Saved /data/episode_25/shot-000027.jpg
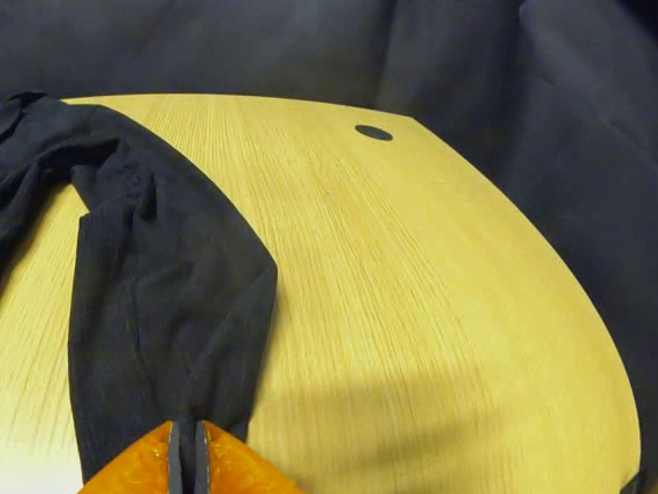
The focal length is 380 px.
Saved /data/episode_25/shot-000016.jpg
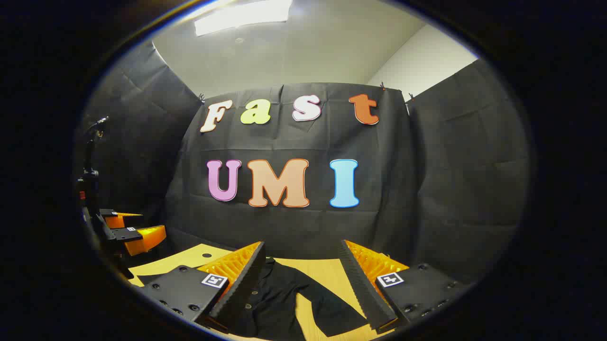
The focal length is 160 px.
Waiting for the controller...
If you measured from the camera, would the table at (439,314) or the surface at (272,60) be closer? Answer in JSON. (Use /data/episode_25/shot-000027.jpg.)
{"answer": "table at (439,314)"}
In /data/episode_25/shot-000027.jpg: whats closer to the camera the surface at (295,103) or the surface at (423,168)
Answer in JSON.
{"answer": "surface at (423,168)"}
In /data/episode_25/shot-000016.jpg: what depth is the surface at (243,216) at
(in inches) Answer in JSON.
{"answer_in": 33.8}
